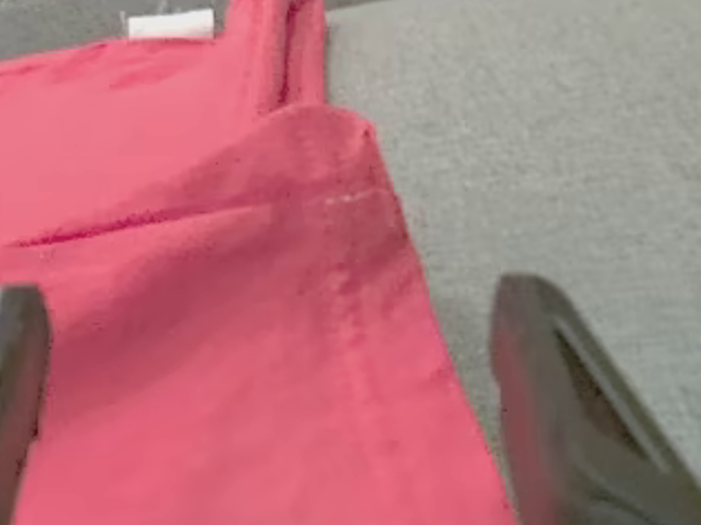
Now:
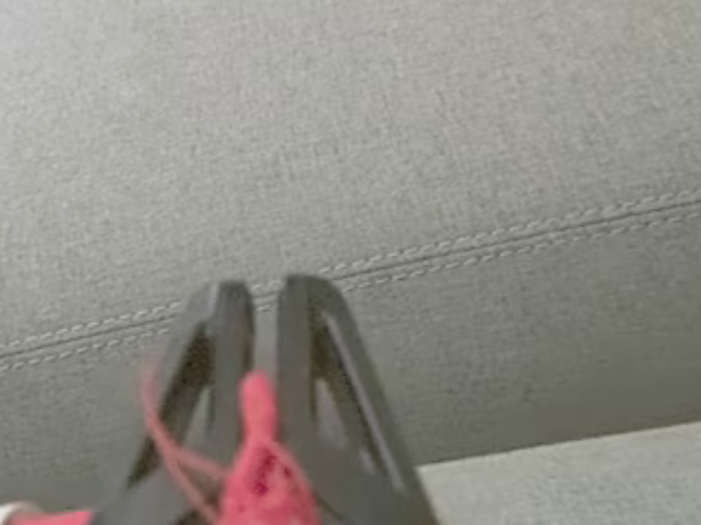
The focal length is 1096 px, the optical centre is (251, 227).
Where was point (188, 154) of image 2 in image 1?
out of view
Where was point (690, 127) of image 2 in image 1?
out of view
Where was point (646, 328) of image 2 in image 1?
out of view
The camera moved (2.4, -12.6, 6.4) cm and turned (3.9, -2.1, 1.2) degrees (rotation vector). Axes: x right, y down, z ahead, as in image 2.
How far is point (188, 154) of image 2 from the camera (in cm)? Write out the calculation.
In image 1: out of view, so can't triangulate
Depth by eye ~ 45.5 cm
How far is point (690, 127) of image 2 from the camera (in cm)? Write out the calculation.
In image 1: out of view, so can't triangulate
Depth by eye ~ 40.4 cm
